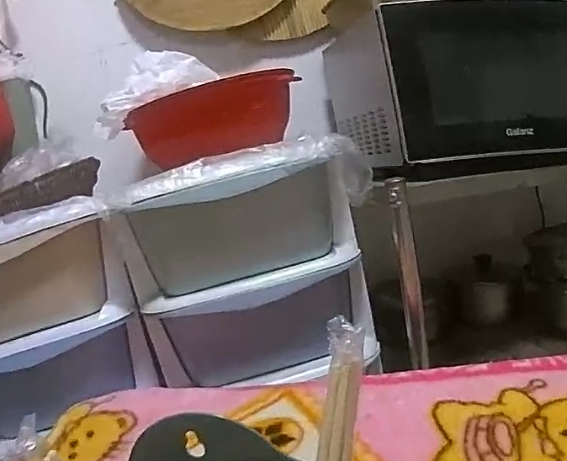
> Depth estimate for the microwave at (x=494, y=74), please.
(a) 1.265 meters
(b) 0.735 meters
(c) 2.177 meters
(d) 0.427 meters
(b) 0.735 meters
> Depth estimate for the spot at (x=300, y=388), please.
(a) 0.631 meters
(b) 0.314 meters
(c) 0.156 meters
(a) 0.631 meters
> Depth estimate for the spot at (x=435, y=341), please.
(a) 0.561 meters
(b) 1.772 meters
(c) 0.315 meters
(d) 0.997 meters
(d) 0.997 meters
